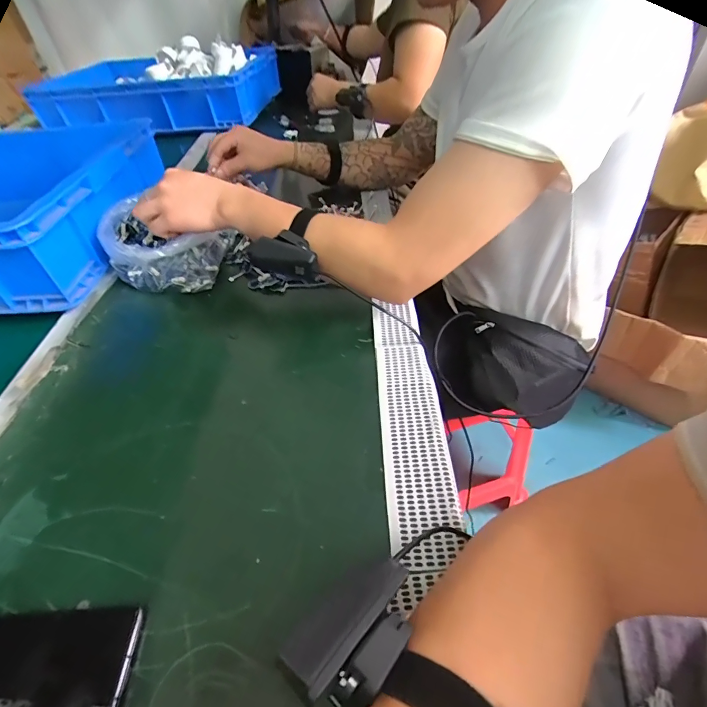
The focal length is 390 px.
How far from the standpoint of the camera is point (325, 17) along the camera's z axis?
117.3cm

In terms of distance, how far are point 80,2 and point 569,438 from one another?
2.320 m

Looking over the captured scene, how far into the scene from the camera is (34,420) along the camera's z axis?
0.377 m

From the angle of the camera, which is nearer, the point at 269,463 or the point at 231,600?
the point at 231,600

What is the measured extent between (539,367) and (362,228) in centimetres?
31.5

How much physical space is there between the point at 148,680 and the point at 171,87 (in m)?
1.156

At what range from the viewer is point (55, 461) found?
34.9 centimetres

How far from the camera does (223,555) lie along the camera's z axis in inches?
11.37

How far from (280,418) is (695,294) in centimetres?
127.7

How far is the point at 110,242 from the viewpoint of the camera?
0.522m

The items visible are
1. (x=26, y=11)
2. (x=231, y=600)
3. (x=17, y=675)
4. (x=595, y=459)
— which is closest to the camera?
(x=231, y=600)

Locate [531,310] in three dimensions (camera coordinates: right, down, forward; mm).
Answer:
(252, -61, 553)

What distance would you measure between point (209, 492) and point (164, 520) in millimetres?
38

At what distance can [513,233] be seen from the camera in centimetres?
44.5

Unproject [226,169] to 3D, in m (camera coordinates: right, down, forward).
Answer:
(-0.213, -0.310, 0.659)

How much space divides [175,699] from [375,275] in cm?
36.7

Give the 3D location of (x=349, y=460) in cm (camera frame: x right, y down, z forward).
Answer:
(-0.3, 9.1, 33.4)

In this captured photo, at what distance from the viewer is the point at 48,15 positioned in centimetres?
148.9

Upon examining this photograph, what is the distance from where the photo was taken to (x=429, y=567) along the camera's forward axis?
10.65 inches

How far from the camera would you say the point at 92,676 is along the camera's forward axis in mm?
411

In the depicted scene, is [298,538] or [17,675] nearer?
[298,538]

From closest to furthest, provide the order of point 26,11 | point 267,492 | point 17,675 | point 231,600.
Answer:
point 231,600
point 267,492
point 17,675
point 26,11

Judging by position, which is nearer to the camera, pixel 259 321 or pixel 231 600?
pixel 231 600
